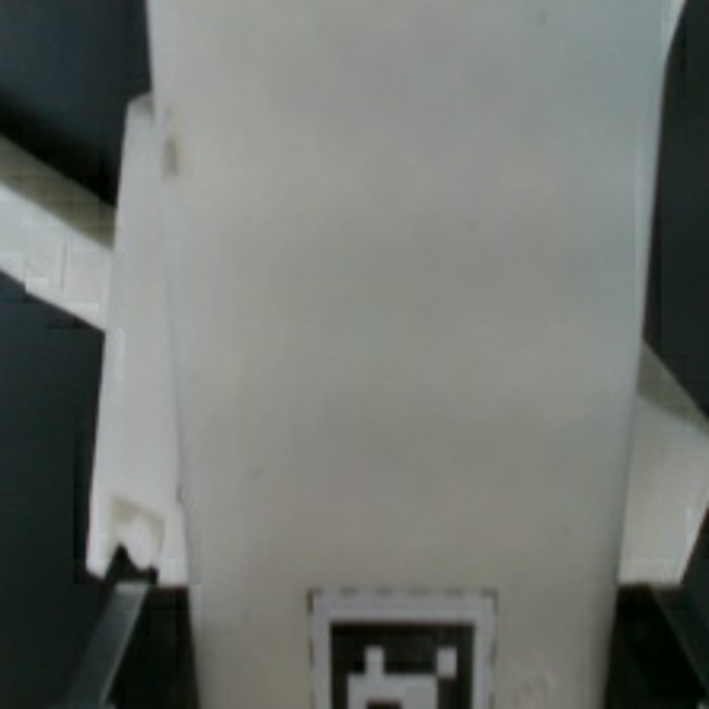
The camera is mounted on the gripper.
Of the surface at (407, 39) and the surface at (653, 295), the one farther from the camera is the surface at (653, 295).
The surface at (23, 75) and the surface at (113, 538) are 0.164 metres apart.
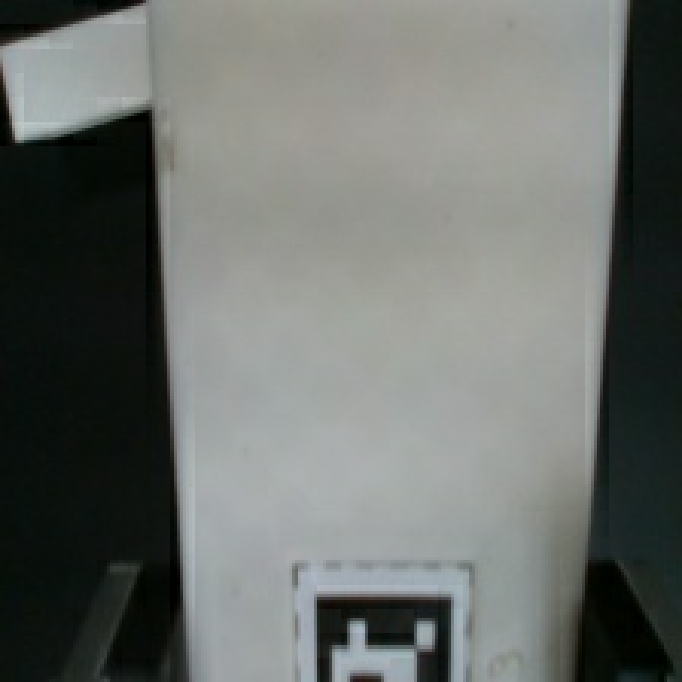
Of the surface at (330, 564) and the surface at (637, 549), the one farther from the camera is the surface at (637, 549).
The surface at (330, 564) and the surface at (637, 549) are 0.255 metres apart.
